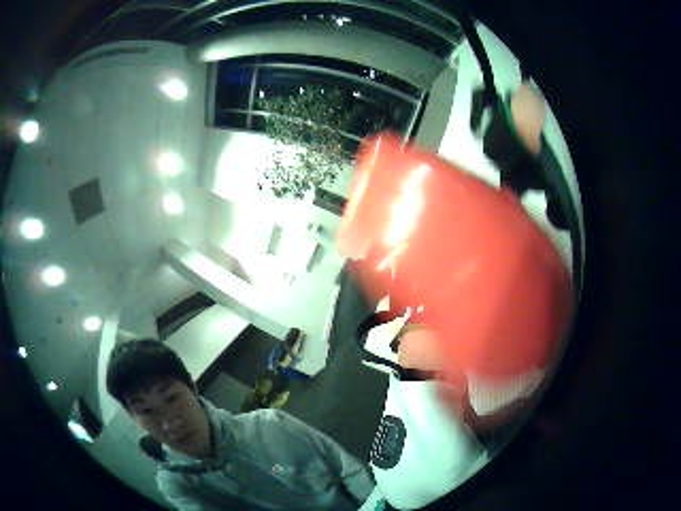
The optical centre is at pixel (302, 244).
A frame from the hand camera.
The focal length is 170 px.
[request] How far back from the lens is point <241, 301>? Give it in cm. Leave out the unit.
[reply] 291.6
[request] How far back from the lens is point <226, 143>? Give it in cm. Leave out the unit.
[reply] 304.4
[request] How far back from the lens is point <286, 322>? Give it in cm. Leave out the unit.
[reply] 279.8
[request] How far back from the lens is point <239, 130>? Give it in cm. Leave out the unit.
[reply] 285.6
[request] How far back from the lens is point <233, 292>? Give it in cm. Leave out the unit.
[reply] 302.1
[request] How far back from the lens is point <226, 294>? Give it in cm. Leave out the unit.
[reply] 299.1
